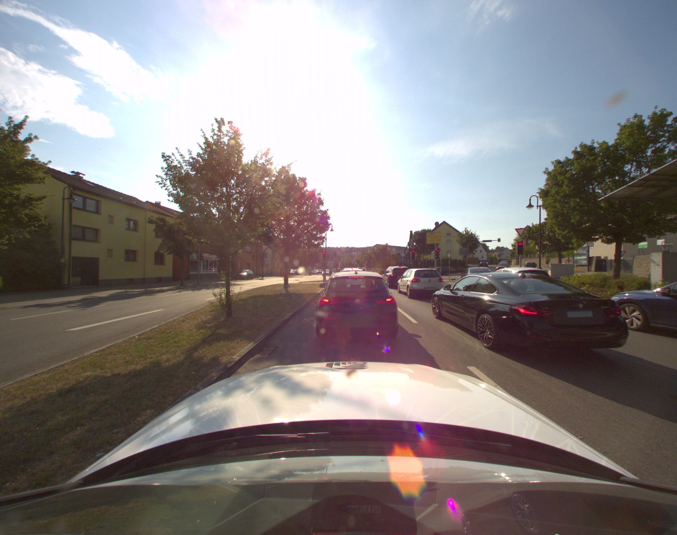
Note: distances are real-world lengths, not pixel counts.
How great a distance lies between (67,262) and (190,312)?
55.0 feet

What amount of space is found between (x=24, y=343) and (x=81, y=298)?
11.8 metres

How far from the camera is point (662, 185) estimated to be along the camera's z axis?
370 inches

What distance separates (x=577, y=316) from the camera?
3.85 metres

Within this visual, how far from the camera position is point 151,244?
25.1 m

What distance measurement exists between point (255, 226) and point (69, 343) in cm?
450

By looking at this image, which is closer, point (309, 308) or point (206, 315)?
point (206, 315)

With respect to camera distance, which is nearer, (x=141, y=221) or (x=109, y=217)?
(x=109, y=217)

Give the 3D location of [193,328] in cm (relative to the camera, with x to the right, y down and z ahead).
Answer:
(-351, 144, 596)

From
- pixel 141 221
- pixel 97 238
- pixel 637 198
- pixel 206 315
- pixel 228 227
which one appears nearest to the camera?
pixel 228 227

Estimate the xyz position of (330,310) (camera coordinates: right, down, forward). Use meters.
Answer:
(-0.26, 0.87, 5.00)

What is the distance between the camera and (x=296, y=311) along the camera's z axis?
8258 millimetres

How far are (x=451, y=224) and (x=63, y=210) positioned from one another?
7023cm

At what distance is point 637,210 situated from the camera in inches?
465

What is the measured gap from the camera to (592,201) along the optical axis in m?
12.8

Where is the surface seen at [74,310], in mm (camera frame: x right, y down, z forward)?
(-10497, 1706, 9904)

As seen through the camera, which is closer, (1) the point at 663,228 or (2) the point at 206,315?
(2) the point at 206,315

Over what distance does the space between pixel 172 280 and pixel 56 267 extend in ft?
48.2

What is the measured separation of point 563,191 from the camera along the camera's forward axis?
13.0 m

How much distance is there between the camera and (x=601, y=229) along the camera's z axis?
13.1 metres

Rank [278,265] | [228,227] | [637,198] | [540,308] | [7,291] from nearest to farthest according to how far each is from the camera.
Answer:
[540,308]
[228,227]
[637,198]
[7,291]
[278,265]

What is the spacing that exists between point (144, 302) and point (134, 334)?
7638 millimetres

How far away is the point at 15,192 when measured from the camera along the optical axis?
1229 centimetres
